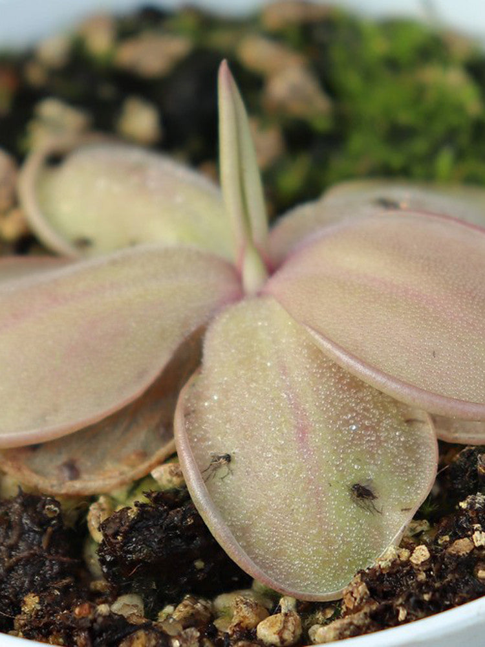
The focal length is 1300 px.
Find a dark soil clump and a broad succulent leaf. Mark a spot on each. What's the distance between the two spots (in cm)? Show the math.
Dark soil clump: at (165, 551), depth ≈ 11.3 cm
Broad succulent leaf: at (297, 453), depth ≈ 11.4 cm
Gap in the image plane ≈ 1.4 cm
Depth gap = 11.4 - 11.3 = 0.1 cm
Distance = √(gap in the image plane² + depth gap²) = √(1.4² + 0.1²) = 1.4 cm
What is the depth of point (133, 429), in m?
0.12
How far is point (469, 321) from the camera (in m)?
0.12
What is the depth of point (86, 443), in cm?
12.3
